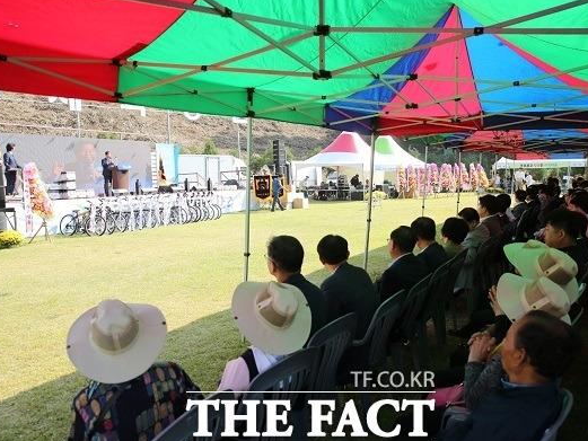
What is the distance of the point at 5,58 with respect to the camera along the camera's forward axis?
3.10 m

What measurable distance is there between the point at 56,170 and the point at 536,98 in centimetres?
2311

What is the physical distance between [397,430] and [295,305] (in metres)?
0.77

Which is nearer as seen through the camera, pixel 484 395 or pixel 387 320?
pixel 484 395

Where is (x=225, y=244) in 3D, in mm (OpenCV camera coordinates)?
(-1685, 581, 11665)

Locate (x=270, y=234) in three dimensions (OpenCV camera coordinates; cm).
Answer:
(-69, 39, 1382)

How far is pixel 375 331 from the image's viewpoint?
2.89 meters

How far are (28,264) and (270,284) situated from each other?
28.6 feet

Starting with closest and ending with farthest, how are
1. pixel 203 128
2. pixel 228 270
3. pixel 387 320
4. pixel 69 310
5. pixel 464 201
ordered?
pixel 387 320, pixel 69 310, pixel 228 270, pixel 464 201, pixel 203 128

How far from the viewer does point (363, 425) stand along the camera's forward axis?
10.4 feet

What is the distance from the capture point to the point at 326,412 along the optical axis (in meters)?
2.82

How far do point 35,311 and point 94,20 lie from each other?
4483 millimetres

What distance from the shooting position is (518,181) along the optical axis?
33.5 metres

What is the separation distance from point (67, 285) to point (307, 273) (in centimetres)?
385

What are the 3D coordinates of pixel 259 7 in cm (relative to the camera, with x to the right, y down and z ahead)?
(-25, -153, 339)

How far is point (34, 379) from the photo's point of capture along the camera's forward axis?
4.08 m

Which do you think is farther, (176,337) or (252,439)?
(176,337)

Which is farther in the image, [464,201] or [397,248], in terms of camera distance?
[464,201]

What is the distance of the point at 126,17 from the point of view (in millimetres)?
3052

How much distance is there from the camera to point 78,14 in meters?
2.86

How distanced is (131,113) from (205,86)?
66.5m

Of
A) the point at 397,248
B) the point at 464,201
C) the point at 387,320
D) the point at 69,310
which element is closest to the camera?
the point at 387,320

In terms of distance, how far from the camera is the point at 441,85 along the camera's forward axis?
6093 mm
